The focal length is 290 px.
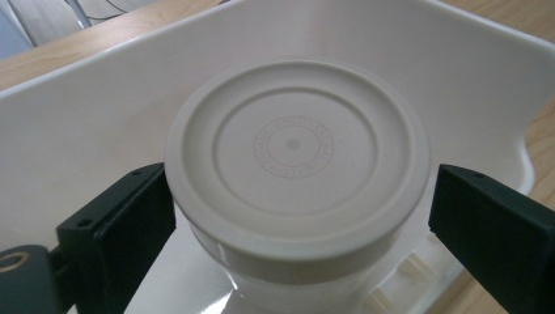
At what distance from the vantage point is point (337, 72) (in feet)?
0.34

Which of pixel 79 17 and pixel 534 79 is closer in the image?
pixel 534 79

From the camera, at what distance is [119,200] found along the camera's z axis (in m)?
0.07

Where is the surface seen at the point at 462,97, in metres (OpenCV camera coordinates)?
(0.090, -0.029, 0.138)

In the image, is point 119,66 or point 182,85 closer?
point 119,66

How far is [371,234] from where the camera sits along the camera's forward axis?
2.61 inches

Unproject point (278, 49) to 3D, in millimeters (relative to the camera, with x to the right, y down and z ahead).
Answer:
(0, -65, 171)

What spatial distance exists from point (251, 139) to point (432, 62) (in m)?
0.11

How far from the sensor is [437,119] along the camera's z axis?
0.15 meters

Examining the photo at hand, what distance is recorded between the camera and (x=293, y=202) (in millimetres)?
78

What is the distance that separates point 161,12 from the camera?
1.064 ft

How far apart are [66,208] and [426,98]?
0.20 m

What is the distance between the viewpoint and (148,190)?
0.07m

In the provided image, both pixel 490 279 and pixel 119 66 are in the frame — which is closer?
pixel 490 279

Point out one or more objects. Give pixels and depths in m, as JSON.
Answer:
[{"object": "tray wall", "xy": [98, 118], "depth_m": 0.128}, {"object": "jar", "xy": [297, 157], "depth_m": 0.088}]

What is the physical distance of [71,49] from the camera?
0.958ft

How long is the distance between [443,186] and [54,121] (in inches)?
5.85

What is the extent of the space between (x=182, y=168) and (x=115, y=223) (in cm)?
2.2
